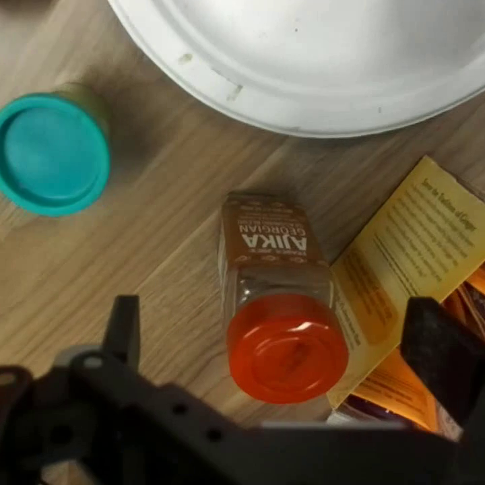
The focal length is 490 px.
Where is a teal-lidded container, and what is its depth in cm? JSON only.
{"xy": [48, 154], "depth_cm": 20.2}
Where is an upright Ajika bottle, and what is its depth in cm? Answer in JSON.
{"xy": [276, 233], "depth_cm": 22.0}
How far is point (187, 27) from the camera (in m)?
0.212
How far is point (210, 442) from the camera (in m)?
0.083
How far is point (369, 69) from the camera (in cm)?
22.6
